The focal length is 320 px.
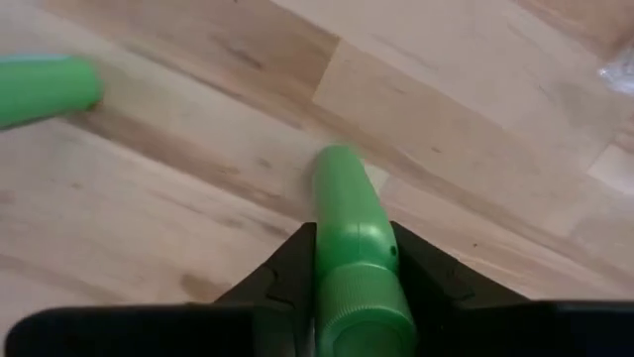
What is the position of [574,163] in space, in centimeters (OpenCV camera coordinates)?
(12.3, -0.7, 15.6)

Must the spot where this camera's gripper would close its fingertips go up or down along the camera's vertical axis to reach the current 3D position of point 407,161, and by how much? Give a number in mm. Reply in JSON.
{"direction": "up", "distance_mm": 27}

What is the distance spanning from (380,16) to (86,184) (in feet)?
0.530

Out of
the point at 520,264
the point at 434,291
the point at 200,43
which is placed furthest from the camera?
the point at 520,264

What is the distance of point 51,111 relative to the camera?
0.116m

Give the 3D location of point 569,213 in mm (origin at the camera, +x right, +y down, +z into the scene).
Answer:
(129, 18, 166)

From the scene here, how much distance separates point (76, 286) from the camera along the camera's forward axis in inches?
7.16

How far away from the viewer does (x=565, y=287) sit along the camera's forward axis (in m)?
0.183

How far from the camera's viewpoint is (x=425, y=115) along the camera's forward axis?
148 mm

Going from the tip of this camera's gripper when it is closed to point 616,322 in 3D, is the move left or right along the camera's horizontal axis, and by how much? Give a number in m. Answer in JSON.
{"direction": "right", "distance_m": 0.022}

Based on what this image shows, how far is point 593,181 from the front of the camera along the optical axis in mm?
160

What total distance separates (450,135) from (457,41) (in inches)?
1.63

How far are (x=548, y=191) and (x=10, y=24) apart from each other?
25.7cm

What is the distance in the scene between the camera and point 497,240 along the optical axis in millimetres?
172

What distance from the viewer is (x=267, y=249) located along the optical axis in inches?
6.84

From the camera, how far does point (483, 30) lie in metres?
0.135

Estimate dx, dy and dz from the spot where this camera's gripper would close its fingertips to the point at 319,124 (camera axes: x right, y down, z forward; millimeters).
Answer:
(-12, -44, 40)

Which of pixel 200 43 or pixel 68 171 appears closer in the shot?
pixel 200 43

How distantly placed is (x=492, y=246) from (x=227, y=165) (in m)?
0.146

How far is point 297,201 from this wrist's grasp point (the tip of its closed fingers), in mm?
60

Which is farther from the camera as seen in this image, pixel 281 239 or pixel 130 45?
pixel 281 239

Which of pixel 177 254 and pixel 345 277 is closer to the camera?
pixel 345 277

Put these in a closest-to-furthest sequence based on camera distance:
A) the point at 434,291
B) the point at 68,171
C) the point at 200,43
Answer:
the point at 434,291 < the point at 200,43 < the point at 68,171

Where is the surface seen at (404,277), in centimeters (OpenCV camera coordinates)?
(2.0, 2.5, 8.0)

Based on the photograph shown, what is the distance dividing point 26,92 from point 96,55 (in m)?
0.042

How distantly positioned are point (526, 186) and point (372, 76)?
0.096 meters

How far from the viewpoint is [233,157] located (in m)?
0.155
